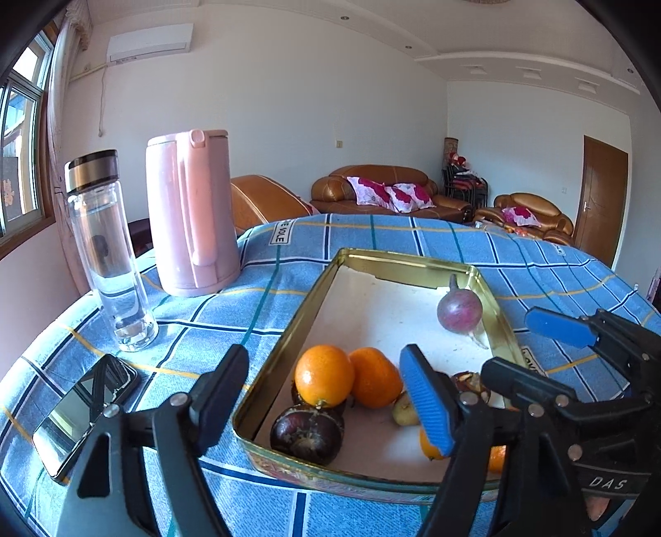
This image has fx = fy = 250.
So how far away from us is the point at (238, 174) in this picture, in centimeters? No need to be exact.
Approximately 215 centimeters.
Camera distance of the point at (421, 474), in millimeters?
Its depth is about 119 millimeters.
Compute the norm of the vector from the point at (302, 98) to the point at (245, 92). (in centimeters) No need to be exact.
The distance is about 62 centimeters.
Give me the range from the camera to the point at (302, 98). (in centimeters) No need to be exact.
About 213 centimeters from the camera.
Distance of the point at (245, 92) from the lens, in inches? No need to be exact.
Close to 71 inches.
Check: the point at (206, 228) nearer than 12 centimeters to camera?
No.
